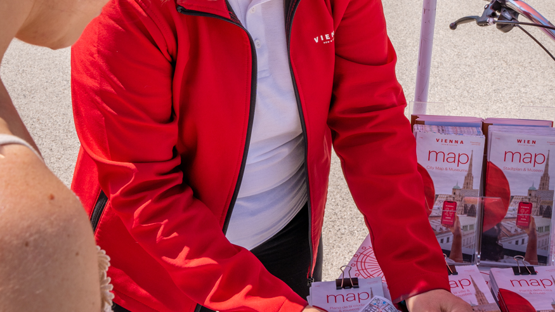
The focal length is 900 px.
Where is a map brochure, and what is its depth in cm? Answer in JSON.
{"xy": [519, 194], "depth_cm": 133.5}
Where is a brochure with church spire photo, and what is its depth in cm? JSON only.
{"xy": [453, 185], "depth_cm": 134.1}
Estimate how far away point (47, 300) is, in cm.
66.8
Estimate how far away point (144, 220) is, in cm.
113.2
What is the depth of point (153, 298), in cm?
120.7
